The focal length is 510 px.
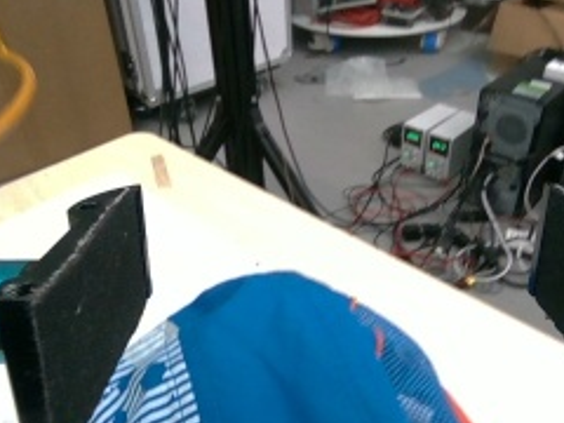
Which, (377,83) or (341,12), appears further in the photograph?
(341,12)

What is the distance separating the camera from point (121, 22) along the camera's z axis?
179.5 cm

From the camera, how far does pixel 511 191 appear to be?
139.3 cm

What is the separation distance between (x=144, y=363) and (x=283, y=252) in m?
0.216

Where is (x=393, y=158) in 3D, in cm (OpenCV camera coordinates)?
(38.6, -18.4, 176.2)

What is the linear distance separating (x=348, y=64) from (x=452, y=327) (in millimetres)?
2373

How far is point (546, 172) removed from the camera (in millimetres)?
1411

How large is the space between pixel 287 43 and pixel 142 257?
235.0cm

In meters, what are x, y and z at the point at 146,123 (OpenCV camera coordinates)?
(-0.544, -0.356, 2.053)

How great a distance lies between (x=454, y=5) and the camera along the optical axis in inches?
110.12

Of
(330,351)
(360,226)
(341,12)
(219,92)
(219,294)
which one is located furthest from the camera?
(341,12)

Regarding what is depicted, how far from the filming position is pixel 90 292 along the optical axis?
77 mm

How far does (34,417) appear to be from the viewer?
0.067 metres

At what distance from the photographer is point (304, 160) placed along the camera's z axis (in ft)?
5.940

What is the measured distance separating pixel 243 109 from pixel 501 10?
1.554 meters

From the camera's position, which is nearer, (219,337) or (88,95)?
(219,337)

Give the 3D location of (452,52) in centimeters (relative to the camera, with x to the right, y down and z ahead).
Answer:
(89.9, -83.9, 265.6)

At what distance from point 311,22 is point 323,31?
10.6 cm

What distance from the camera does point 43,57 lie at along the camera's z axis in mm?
1653

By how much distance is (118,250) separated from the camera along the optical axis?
0.088m

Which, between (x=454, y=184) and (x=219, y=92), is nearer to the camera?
(x=219, y=92)

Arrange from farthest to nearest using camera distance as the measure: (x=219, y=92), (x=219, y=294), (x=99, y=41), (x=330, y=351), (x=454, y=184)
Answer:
(x=99, y=41) > (x=454, y=184) > (x=219, y=92) > (x=219, y=294) > (x=330, y=351)

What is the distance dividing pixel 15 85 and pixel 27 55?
4.17 inches
